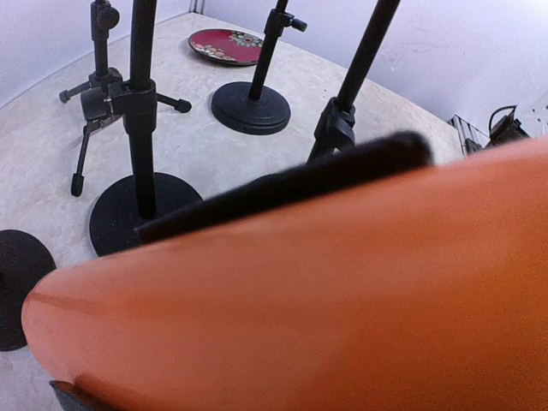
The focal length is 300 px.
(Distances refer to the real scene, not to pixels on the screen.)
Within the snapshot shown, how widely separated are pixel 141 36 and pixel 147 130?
6.2 cm

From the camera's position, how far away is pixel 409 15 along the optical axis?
1.761 feet

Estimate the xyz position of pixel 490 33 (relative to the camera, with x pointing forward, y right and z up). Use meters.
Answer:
(0.478, 0.481, 0.385)

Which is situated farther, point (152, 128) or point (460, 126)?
point (460, 126)

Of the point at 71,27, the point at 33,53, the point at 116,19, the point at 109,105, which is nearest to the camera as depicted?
the point at 109,105

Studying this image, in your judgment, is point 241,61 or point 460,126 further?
point 460,126

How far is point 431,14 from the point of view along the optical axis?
20.15 inches

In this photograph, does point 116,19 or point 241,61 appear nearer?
point 116,19

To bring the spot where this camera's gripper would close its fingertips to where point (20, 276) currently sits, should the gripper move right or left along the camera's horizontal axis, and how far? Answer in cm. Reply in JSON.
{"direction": "left", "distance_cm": 20.9}

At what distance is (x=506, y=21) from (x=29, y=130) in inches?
35.12

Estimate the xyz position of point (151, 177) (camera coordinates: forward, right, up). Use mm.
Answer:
(212, -91, 21)

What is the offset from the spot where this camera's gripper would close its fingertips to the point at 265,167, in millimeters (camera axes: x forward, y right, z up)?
(255, -13, 96)

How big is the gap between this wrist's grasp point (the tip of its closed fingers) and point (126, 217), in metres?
0.201

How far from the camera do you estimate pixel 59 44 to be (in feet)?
1.217

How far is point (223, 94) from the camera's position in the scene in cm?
39.4

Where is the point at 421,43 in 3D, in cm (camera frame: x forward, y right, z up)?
(56.9, 33.7, 37.4)

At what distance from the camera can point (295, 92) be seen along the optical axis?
47.9 cm

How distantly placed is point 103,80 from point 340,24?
57.1 cm

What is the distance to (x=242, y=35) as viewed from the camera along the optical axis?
0.556m

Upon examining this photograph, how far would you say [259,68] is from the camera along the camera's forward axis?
35.8 cm

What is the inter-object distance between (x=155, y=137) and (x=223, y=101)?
106mm

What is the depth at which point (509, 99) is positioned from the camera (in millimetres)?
559

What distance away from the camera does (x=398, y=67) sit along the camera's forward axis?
2.074ft

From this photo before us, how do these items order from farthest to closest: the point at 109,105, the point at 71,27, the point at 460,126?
the point at 460,126 → the point at 71,27 → the point at 109,105

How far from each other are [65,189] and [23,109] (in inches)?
7.48

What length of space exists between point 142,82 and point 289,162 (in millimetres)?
237
